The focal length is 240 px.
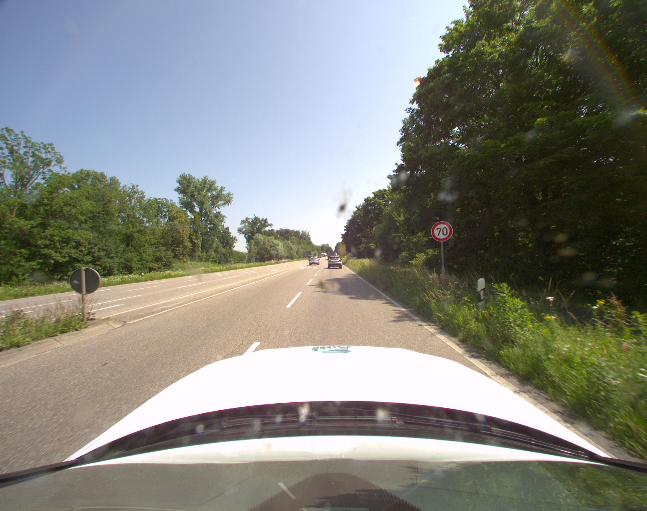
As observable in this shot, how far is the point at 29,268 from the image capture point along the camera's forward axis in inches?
946

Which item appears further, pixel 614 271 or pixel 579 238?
pixel 579 238

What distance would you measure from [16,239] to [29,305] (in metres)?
21.7

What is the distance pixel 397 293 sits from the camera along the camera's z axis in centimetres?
876

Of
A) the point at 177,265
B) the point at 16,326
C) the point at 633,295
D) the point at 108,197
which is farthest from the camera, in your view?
the point at 177,265

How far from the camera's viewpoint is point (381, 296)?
9269 millimetres

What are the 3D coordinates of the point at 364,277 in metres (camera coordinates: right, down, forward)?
(2.58, 1.65, 16.98)

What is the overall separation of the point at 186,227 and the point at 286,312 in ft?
192

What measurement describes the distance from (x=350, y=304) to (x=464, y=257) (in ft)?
46.9

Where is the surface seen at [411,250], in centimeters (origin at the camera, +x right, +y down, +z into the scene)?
(1027, -48, 2986)

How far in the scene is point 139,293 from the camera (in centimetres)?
1392

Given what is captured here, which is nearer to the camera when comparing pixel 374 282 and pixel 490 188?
pixel 490 188

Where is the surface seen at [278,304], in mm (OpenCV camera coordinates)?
(-1657, 1673, 8138)

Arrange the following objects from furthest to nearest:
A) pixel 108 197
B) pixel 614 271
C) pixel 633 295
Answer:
pixel 108 197 → pixel 614 271 → pixel 633 295

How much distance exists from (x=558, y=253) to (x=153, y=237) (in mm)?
51508

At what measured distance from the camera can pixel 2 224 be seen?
87.2ft

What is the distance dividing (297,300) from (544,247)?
13.9m

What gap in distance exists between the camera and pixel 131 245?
1633 inches

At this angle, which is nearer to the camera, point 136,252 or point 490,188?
point 490,188

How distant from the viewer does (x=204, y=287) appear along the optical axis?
49.8 ft

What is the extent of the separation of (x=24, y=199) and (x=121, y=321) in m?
32.3

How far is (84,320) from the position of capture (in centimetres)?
533

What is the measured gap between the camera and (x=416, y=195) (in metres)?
12.5
